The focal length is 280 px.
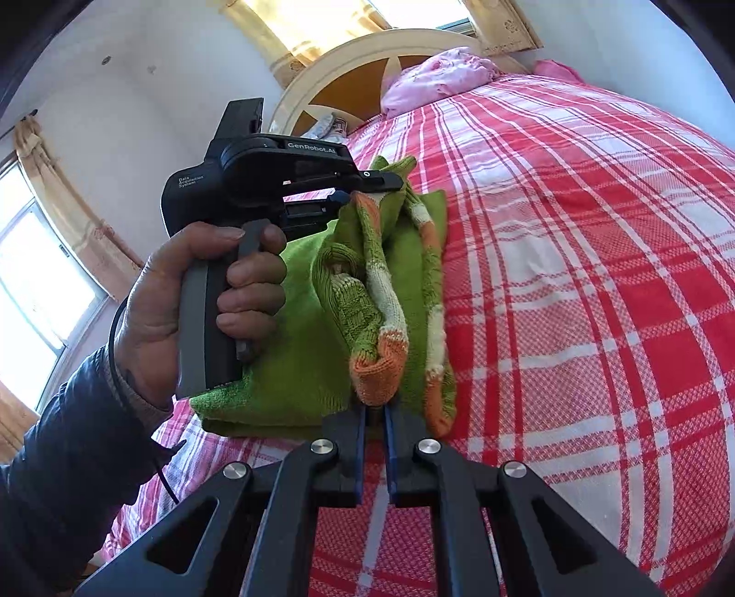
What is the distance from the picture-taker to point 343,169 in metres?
0.163

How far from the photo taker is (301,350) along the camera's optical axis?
5.96 inches

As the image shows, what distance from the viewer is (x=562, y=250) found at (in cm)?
14.5

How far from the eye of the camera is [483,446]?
0.102m

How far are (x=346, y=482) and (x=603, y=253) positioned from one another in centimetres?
18.0

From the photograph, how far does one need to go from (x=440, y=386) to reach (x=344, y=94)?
175.7cm

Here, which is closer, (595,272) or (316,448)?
(316,448)

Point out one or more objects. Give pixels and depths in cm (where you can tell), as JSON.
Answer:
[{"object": "sweater", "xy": [298, 358], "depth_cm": 14.9}, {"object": "bedspread", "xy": [574, 276], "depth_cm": 12.9}, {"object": "cream arched headboard", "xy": [358, 69]}]

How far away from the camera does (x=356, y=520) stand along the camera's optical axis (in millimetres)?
105

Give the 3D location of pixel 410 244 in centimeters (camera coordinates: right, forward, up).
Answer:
(3.0, 20.0, 5.1)

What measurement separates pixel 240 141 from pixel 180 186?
0.134 ft

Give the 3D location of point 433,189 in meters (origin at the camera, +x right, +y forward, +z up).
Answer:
(0.075, 0.304, 0.148)

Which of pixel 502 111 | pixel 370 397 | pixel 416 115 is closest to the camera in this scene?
pixel 370 397

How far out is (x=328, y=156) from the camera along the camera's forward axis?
0.488 ft

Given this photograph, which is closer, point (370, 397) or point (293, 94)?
point (370, 397)

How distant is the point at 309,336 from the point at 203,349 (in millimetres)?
60

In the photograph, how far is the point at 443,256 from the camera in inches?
8.26

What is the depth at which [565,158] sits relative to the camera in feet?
0.690
